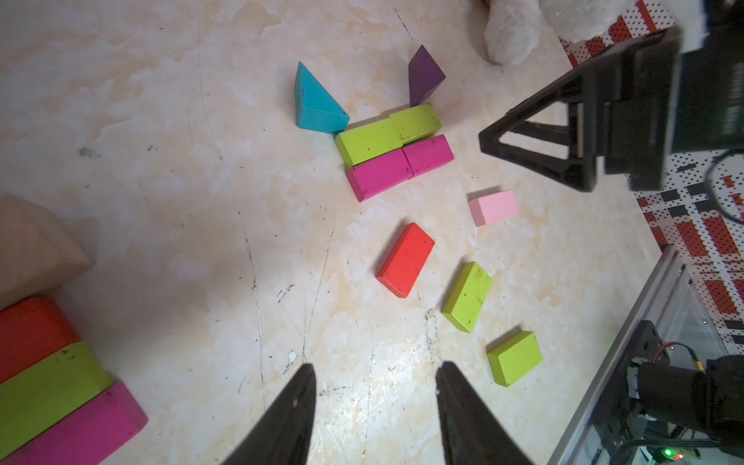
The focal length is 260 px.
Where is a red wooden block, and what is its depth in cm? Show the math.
Position in the image: (399, 273)
Edges: (390, 290), (423, 230)
Apparent size = sqrt((423 - 390)**2 + (290 - 230)**2) = 68 px
Real size ~ 6.1 cm
Depth = focal length * real size / apparent size = 260 * 6.1 / 68 = 23.3 cm
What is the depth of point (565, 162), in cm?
16.4
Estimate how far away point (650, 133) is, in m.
0.123
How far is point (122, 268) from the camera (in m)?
0.166
